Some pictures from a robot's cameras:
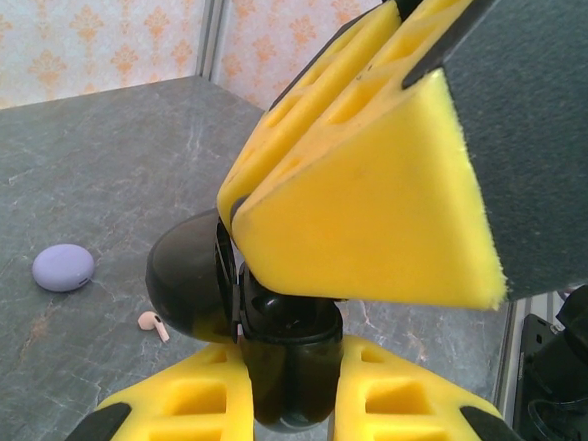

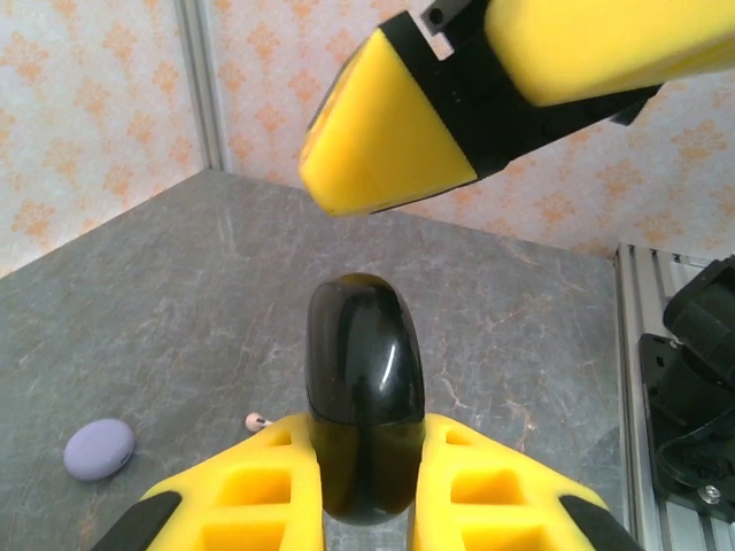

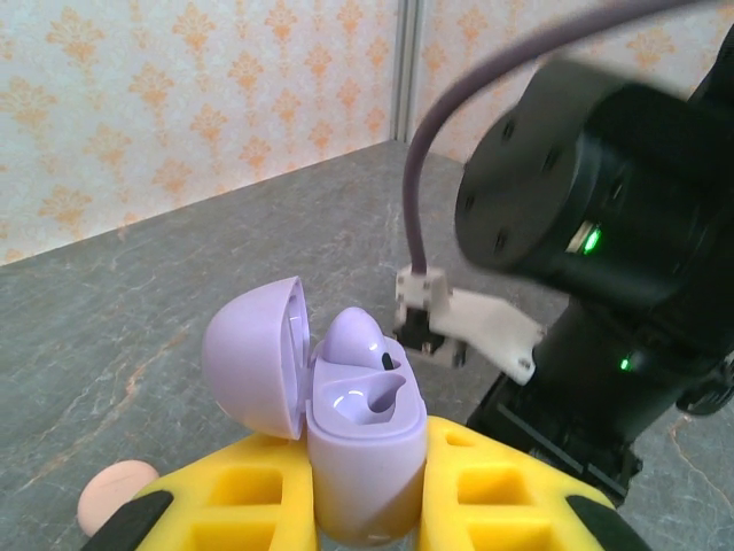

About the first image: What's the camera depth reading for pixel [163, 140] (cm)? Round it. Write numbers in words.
fifty-nine centimetres
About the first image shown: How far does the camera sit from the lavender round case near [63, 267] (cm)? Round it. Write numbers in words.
thirty-four centimetres
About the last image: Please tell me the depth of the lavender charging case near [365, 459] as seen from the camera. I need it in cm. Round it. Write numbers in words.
seven centimetres
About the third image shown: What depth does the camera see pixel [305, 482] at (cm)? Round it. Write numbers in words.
six centimetres
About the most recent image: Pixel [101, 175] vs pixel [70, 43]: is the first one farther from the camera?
yes
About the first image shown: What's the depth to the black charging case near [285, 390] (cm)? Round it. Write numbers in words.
seven centimetres
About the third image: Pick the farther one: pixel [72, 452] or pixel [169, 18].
pixel [169, 18]
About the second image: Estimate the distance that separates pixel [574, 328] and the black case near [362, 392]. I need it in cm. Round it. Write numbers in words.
fifty centimetres
